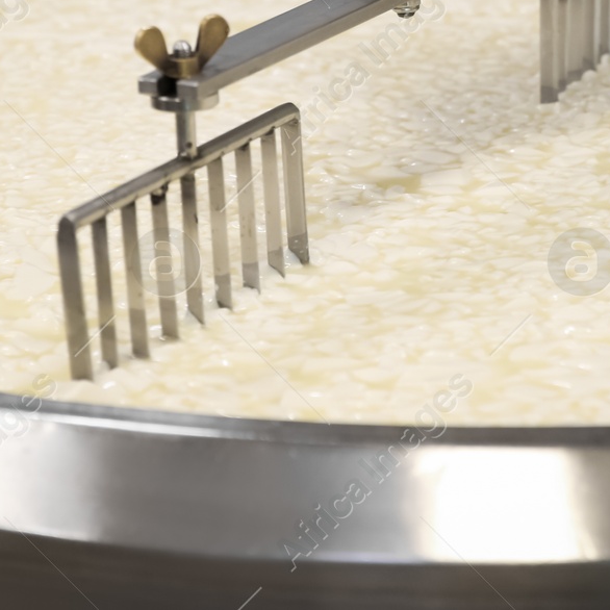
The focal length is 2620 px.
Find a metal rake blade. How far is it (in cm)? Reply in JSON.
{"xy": [160, 249], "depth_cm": 216.3}
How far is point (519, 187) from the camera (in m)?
2.485
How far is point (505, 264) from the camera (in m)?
2.316
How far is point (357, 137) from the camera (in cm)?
264.3
